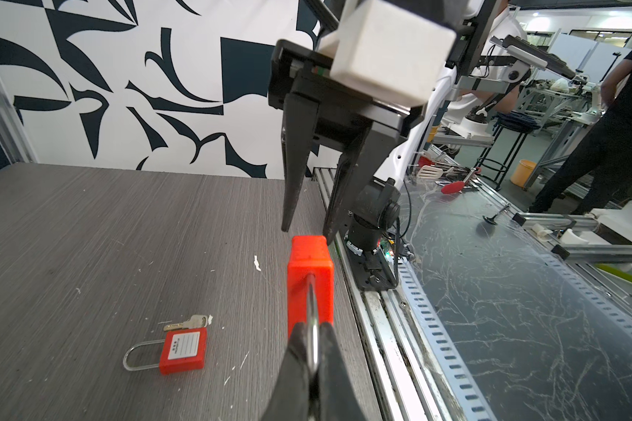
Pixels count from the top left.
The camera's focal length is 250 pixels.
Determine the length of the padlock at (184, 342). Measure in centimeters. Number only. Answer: 9.7
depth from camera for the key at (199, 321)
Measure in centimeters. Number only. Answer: 33.4
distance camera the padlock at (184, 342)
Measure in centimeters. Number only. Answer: 29.3
